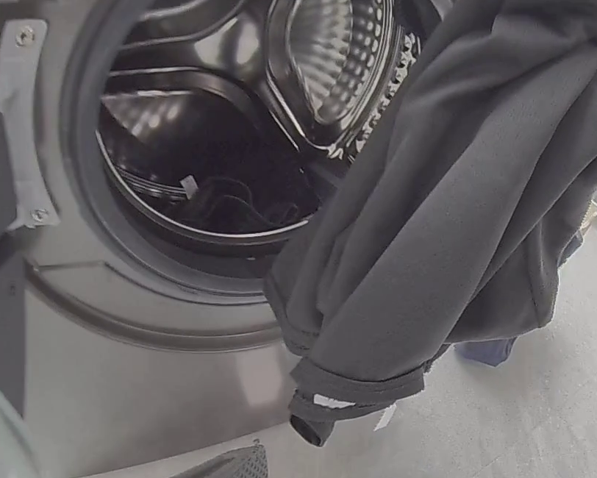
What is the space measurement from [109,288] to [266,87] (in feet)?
1.163

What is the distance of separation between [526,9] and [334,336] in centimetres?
16.5

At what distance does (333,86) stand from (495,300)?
0.527 m

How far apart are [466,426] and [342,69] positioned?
2.174 ft

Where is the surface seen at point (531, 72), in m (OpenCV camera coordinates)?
(0.088, -0.070, 0.127)

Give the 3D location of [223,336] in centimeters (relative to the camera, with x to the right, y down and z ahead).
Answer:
(-7.9, 9.7, 39.8)

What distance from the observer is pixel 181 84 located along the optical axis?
0.503 m

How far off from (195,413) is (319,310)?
0.331 metres

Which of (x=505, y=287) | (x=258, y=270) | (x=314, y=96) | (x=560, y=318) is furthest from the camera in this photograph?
(x=560, y=318)

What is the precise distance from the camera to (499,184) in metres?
0.129

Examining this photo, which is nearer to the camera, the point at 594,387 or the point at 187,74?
the point at 187,74

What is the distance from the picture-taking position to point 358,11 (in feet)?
1.721

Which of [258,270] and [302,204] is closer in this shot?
[258,270]

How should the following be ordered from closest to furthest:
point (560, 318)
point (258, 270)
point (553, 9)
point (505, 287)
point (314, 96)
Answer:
point (553, 9) < point (505, 287) < point (258, 270) < point (314, 96) < point (560, 318)

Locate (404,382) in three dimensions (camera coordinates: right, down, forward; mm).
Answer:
(48, 70, 172)

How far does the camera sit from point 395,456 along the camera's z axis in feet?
1.807

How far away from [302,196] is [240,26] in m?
0.233

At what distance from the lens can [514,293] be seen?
161mm

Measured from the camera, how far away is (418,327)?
0.155 metres

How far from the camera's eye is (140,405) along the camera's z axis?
0.405 m

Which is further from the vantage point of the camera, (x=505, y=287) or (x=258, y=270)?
(x=258, y=270)

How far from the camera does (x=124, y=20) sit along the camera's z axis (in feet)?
0.654

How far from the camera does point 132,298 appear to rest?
1.073ft
